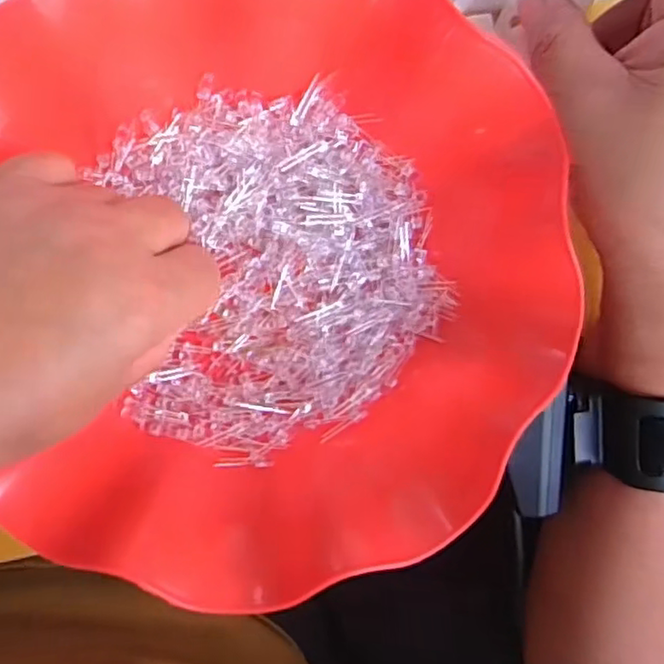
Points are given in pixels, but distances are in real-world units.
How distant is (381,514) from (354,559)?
19mm

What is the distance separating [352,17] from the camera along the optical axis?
22.1 cm

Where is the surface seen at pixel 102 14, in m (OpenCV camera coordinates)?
(-0.081, -0.112, 0.216)

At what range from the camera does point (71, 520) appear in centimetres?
21.5

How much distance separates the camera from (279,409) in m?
0.267

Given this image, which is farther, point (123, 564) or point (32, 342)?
point (123, 564)

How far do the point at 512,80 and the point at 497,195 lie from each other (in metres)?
0.042

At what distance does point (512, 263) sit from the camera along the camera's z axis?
0.239m

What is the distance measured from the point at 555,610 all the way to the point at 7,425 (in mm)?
233

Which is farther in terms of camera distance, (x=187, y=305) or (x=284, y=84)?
(x=284, y=84)

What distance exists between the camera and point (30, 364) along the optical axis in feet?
0.550

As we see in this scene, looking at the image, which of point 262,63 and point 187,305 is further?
point 262,63

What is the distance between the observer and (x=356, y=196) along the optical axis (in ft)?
0.852

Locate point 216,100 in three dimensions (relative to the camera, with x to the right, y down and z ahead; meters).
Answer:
(-0.048, -0.096, 0.253)

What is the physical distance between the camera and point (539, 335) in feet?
0.758

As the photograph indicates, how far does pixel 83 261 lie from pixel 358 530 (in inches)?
5.12

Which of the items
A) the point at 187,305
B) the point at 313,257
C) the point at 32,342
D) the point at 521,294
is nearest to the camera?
the point at 32,342

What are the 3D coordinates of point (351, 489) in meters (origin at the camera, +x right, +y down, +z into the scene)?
(0.007, 0.059, 0.234)

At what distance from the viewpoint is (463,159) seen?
24.3 cm

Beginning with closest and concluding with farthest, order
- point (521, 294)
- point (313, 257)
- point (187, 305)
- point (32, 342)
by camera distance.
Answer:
point (32, 342), point (187, 305), point (521, 294), point (313, 257)

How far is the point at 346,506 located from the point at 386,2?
0.586 ft

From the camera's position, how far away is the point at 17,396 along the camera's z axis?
167 mm
